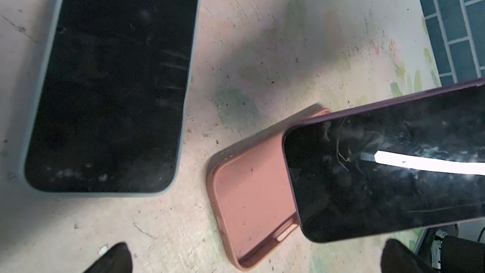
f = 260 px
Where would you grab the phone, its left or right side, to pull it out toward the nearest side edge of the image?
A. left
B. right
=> B. right
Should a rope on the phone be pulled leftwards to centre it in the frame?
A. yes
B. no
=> A. yes
